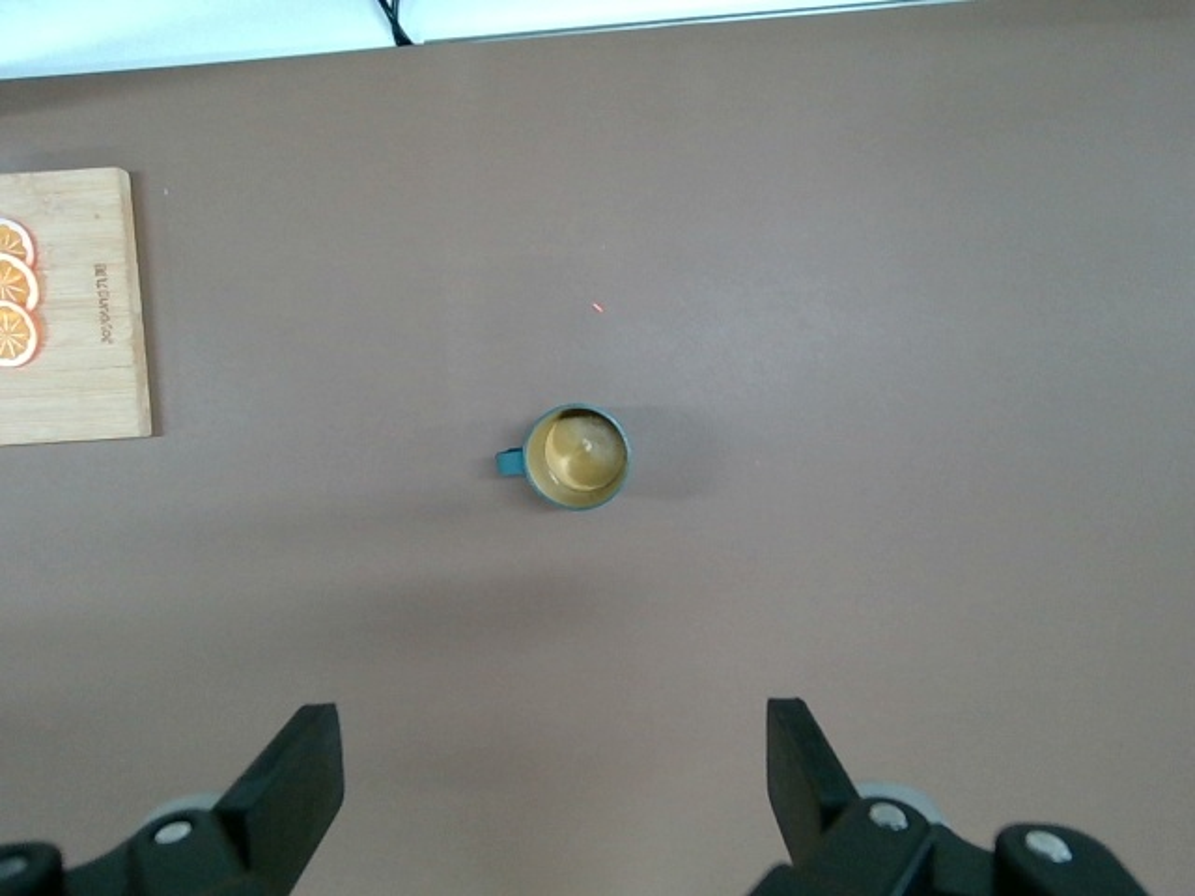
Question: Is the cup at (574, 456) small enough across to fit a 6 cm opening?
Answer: no

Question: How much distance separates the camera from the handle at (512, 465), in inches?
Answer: approx. 25 in

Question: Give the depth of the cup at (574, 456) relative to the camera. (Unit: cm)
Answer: approx. 64 cm

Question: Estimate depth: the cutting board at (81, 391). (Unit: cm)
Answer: approx. 64 cm

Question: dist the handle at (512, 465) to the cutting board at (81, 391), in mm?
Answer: approx. 393 mm

